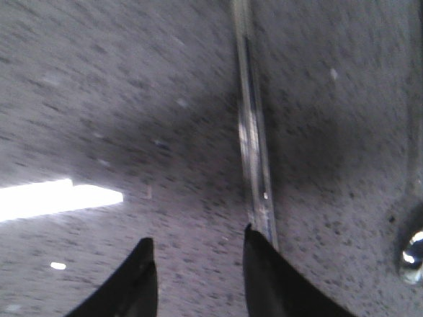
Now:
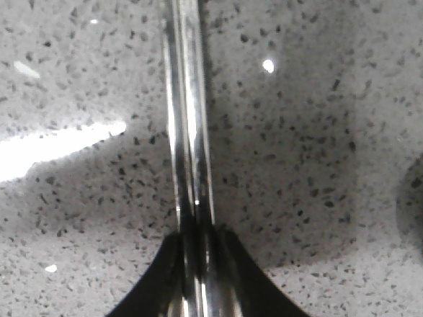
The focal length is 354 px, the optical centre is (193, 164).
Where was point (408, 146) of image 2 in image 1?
[388, 197]
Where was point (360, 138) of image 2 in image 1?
[359, 191]
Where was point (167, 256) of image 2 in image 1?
on the gripper
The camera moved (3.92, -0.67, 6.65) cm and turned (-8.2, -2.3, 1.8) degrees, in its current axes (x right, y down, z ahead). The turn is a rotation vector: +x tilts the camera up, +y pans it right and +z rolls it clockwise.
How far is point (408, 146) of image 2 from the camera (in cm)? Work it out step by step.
Match in image 1: (388, 197)
Lens distortion: small
Corrected for the turn = (388, 197) rotated by (8.2, 2.3, -1.8) degrees = (407, 140)
Shift in y = 140 − 146 = -6 px, too small to triangulate
Depth ≈ 11.3 cm
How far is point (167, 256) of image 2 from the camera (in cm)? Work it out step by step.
Match in image 1: it moves with the camera, so can't triangulate
Depth ≈ 9.7 cm
